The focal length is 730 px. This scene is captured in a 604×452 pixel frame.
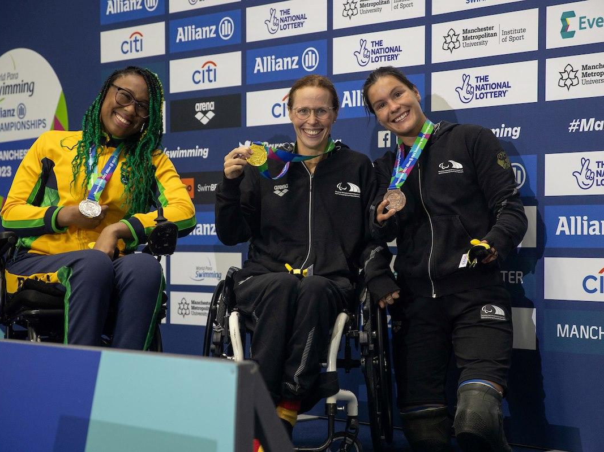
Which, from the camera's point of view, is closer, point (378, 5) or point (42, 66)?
point (378, 5)

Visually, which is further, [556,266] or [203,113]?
[203,113]

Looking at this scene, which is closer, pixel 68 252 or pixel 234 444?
pixel 234 444

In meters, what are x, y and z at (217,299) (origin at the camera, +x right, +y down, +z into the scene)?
(-0.34, 0.29, 2.90)

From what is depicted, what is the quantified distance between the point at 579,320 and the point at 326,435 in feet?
3.97

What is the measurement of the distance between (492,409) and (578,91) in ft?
4.58

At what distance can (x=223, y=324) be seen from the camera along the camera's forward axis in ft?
8.91

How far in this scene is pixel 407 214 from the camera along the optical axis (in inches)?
117

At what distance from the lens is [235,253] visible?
13.4 feet

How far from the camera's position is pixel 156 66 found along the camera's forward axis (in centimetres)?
437

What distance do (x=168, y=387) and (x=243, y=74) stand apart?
288cm

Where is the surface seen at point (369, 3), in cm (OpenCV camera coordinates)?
(33, -110, 362)

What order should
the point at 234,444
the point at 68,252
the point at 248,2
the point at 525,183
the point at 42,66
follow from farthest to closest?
1. the point at 42,66
2. the point at 248,2
3. the point at 525,183
4. the point at 68,252
5. the point at 234,444

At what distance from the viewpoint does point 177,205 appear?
9.62 ft

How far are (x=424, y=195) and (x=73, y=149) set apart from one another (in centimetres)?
143

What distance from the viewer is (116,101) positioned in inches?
116

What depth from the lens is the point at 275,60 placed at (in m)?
3.93

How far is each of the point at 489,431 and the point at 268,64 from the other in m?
2.27

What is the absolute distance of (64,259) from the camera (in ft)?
8.60

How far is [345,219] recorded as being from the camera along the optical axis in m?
2.92

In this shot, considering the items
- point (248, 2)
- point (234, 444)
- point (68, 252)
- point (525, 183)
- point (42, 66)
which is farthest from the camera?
point (42, 66)

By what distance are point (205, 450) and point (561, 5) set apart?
2.56 meters

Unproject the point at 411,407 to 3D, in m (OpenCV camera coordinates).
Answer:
(0.43, 0.71, 2.87)
